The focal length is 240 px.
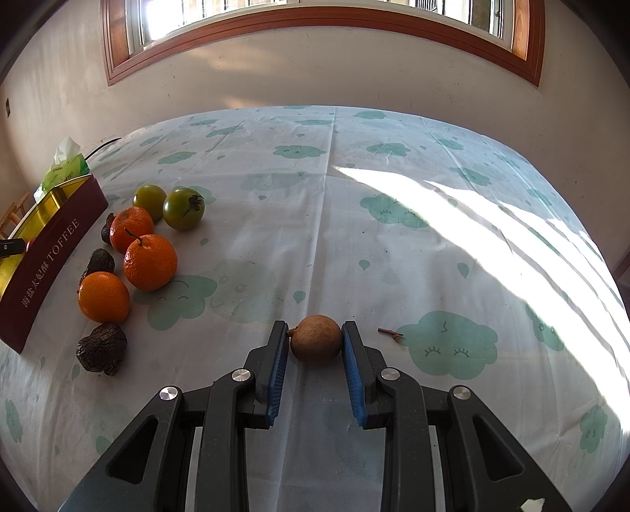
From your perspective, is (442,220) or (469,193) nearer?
(442,220)

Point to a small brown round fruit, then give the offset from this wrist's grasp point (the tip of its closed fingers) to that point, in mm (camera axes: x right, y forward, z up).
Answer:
(315,344), offset (0, -26, 3)

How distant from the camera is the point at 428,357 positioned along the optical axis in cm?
11.6

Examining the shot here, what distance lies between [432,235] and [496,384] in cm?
12.3

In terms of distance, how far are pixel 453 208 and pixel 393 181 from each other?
0.067 metres

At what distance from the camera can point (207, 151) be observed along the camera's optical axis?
0.966ft

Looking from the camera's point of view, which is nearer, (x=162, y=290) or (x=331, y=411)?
(x=331, y=411)

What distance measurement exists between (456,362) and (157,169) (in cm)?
39.4

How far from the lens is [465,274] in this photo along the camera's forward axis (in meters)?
0.153

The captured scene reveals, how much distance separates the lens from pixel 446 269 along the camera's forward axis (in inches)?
6.12

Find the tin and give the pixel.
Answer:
(47, 252)

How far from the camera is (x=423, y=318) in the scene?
13.3cm

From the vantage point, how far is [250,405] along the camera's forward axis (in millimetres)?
65

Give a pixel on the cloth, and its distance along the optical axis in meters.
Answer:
(472, 220), 0.192 meters

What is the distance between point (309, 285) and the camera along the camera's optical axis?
0.149m

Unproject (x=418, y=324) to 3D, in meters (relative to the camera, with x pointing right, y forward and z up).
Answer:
(0.062, 0.130, -0.033)

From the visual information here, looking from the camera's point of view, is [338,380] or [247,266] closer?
[338,380]

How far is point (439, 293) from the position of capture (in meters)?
0.143

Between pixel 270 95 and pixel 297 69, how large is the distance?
117mm

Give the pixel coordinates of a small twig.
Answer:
(390, 333)

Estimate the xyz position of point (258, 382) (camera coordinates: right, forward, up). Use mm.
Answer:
(-18, 71, -37)
